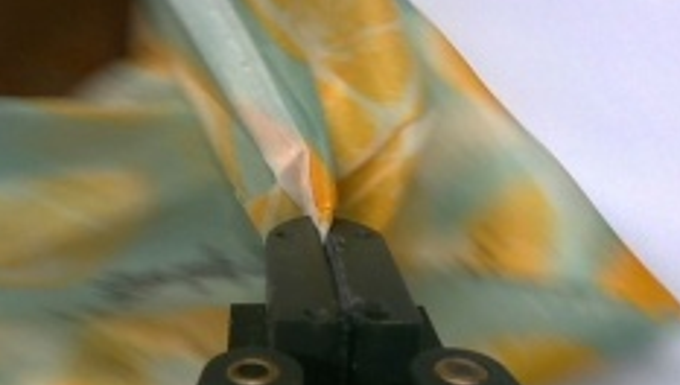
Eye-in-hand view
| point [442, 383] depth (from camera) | 3 inches |
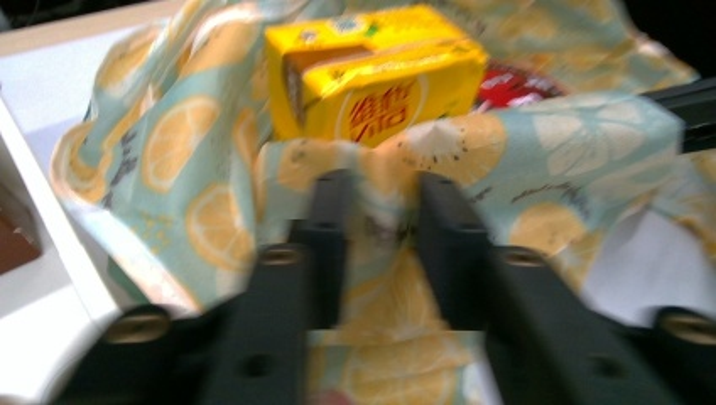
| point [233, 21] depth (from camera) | 5 inches |
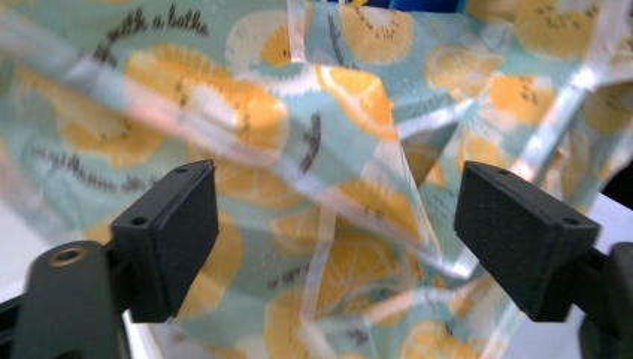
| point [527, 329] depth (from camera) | 10 inches |
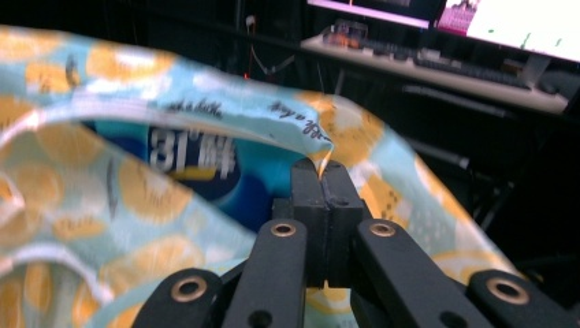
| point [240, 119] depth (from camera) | 6 inches |
